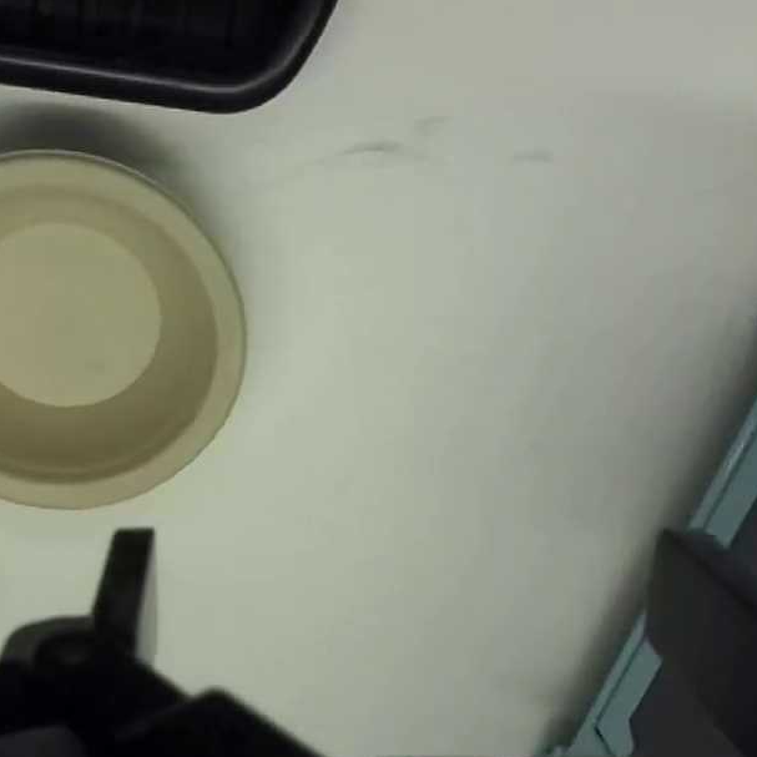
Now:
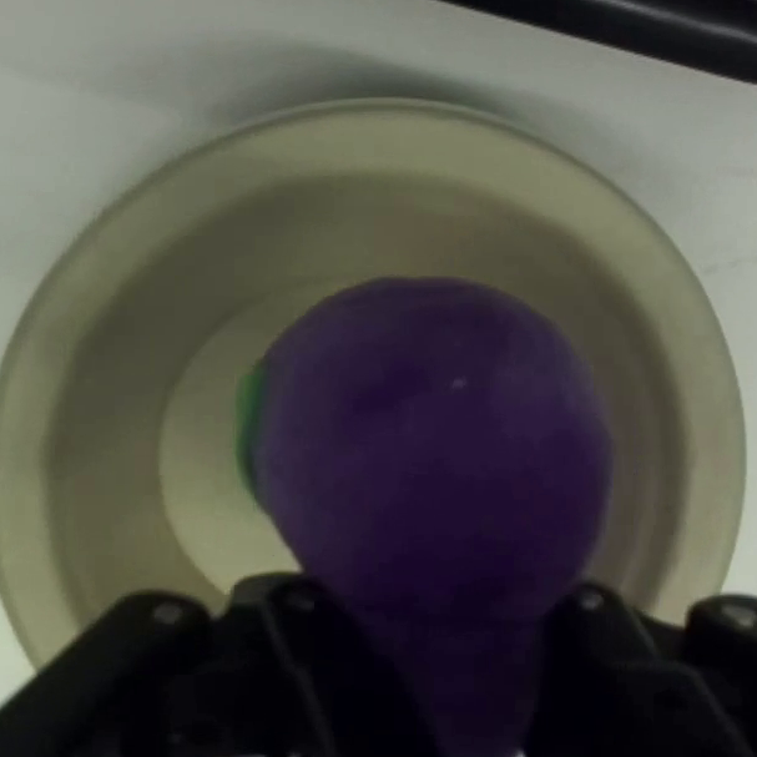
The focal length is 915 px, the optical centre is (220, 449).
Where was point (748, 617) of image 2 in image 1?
on the gripper
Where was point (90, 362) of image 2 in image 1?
out of view
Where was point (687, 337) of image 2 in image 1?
[204, 249]
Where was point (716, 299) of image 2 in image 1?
[251, 211]
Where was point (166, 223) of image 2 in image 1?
out of view
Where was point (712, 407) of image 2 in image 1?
[225, 281]
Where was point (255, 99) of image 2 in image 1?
out of view
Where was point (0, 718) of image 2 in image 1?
on the gripper
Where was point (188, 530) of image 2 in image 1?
out of view
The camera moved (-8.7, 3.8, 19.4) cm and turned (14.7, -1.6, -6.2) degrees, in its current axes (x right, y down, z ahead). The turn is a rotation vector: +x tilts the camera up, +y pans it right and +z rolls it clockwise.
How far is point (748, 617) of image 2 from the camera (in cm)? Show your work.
In image 1: it moves with the camera, so can't triangulate
Depth ≈ 12.1 cm
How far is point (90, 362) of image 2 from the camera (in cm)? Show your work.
In image 1: out of view, so can't triangulate
Depth ≈ 19.0 cm
